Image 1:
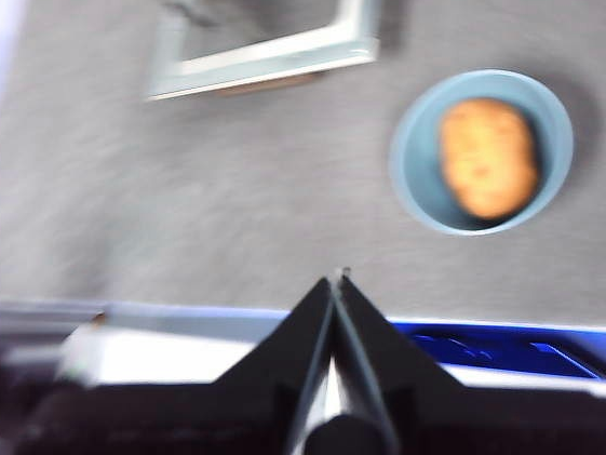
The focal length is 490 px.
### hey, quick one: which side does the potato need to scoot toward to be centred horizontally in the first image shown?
left

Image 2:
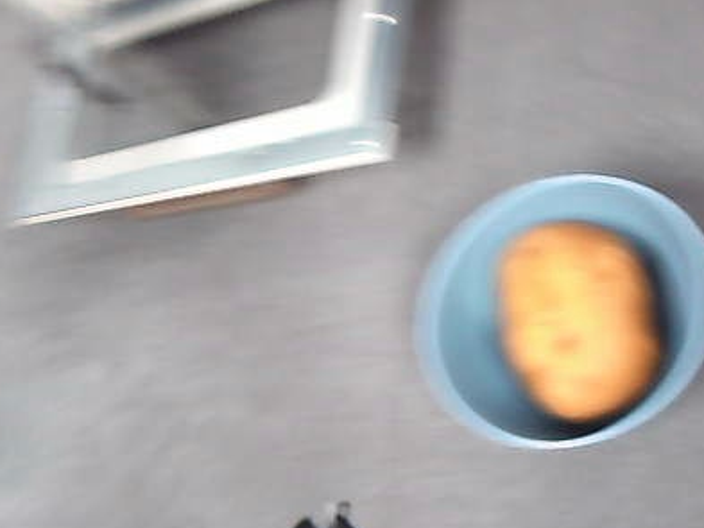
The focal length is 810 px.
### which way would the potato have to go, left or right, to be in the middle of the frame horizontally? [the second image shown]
left

